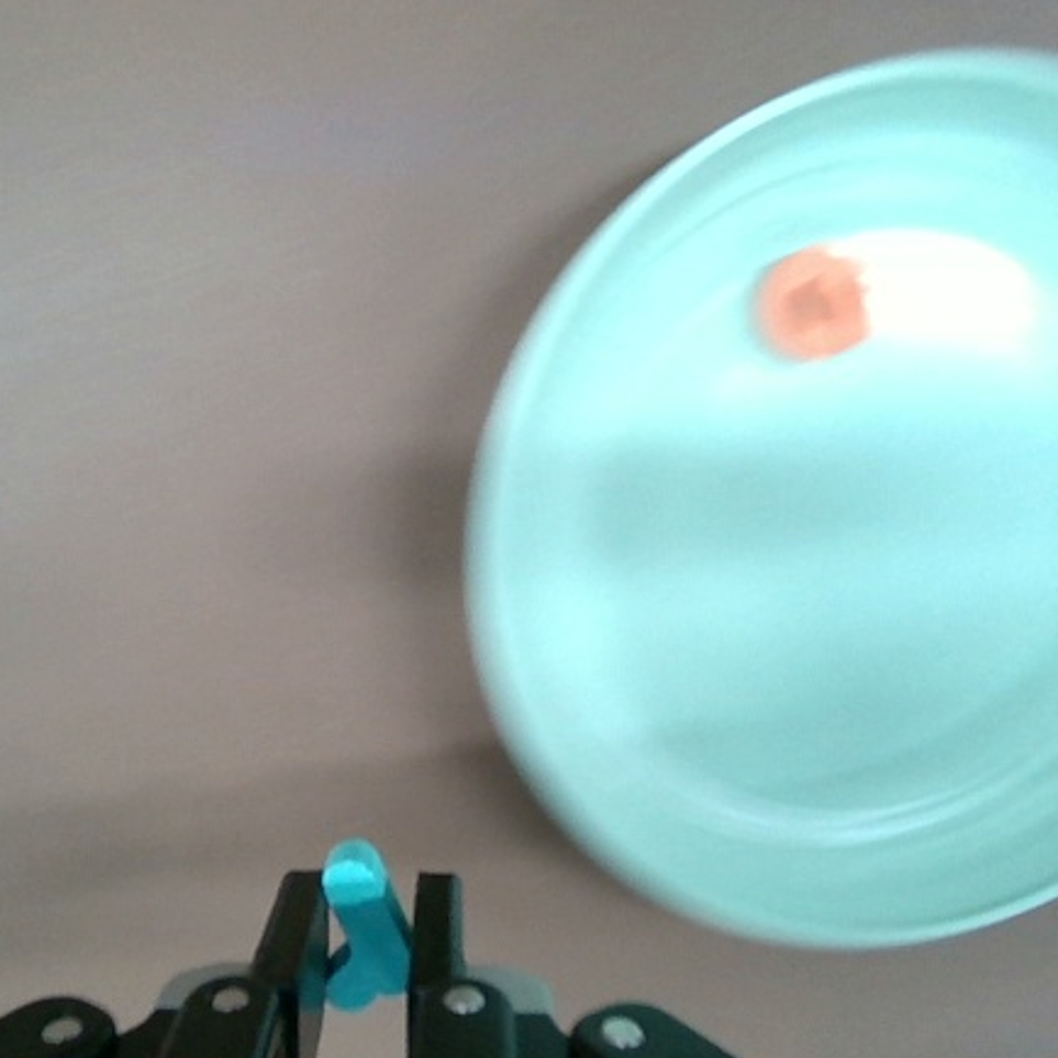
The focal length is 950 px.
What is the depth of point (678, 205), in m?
0.197
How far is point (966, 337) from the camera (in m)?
0.220
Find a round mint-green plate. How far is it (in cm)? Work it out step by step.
Location: (839, 620)
Opposite edges: (839, 76), (839, 944)
Apparent size = 944 - 76 = 868 px
True size ≈ 19.7 cm
Depth = focal length × true size / apparent size = 950 × 19.7 / 868 = 21.6 cm
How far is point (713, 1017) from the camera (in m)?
0.262
